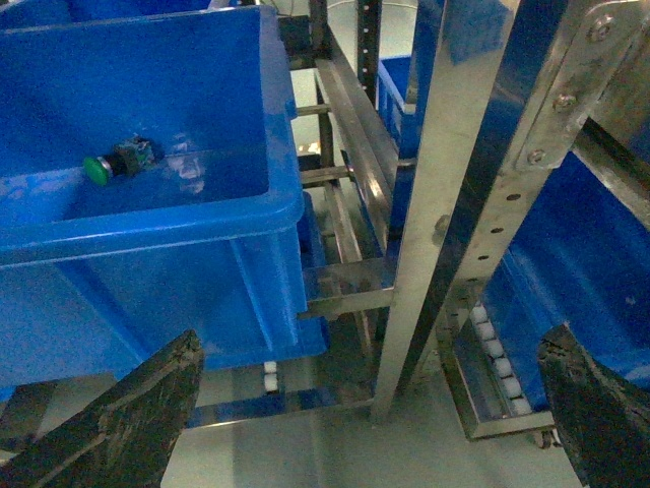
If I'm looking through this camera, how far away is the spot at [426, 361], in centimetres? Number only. 67.9
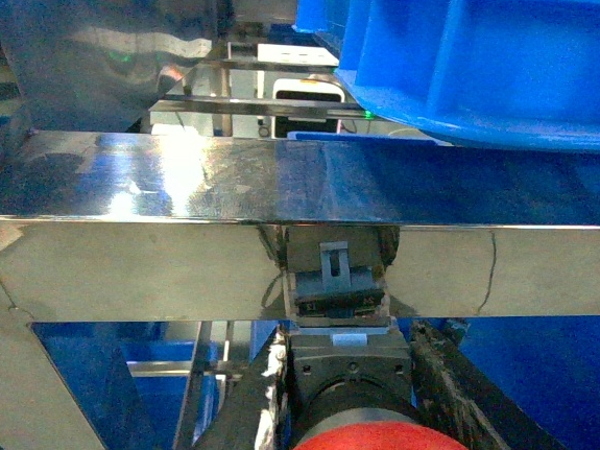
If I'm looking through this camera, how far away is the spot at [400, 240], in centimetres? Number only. 11.4
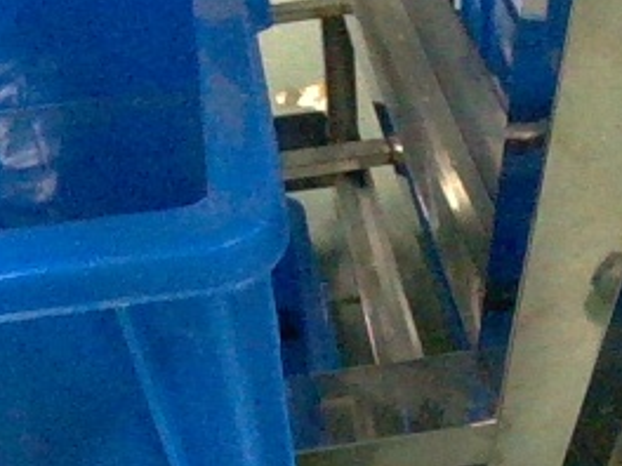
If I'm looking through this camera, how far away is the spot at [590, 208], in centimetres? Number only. 29.7
